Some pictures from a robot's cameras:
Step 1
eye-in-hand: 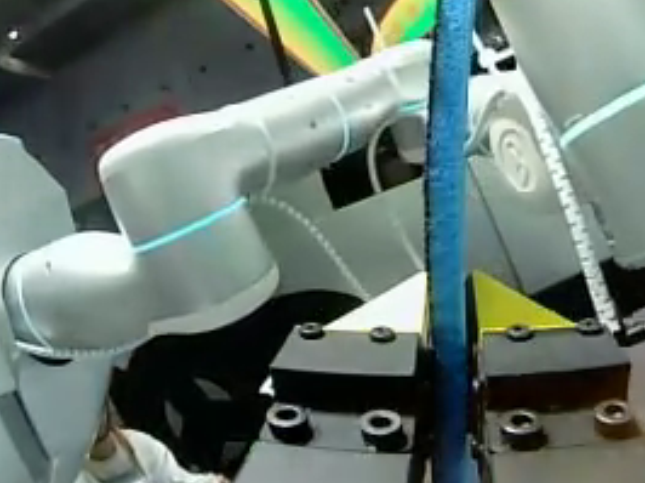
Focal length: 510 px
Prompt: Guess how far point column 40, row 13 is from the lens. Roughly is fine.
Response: About 6.4 metres.

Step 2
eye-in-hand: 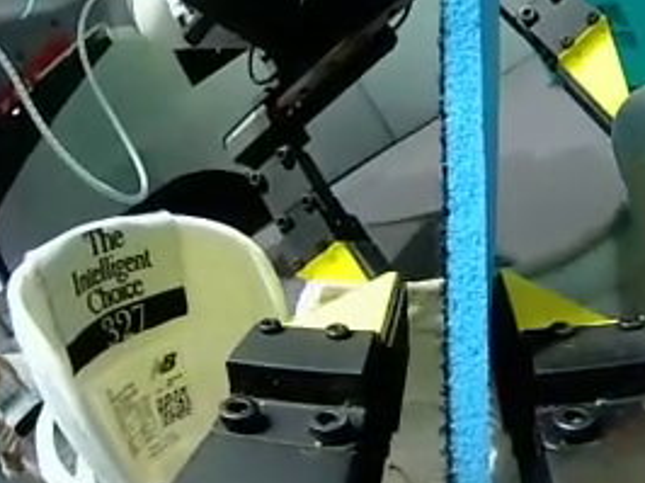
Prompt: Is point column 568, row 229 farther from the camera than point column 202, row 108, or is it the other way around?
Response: Point column 202, row 108.

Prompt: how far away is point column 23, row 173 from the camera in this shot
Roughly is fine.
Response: About 2.8 metres.

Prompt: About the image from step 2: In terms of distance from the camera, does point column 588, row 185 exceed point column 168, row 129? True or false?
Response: False.

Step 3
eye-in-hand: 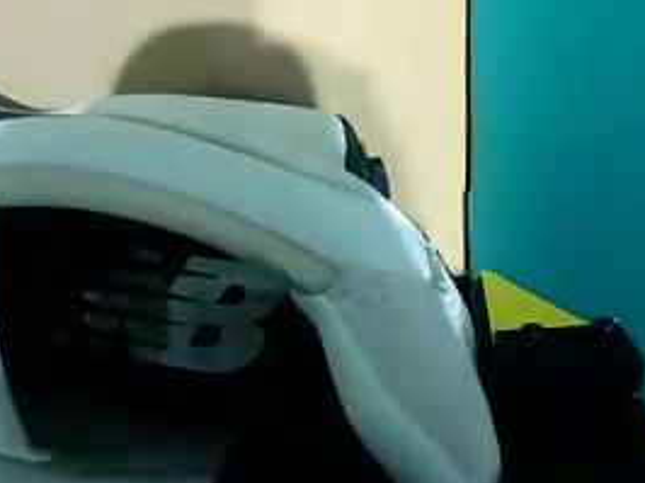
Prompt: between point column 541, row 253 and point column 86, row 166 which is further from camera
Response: Point column 541, row 253.

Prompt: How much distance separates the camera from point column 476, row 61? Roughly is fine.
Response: About 0.2 metres.

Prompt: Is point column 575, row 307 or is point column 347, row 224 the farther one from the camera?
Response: Point column 575, row 307.

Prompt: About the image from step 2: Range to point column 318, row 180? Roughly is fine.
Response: About 0.2 metres.

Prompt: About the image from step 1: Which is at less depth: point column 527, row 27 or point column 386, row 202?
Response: Point column 527, row 27.

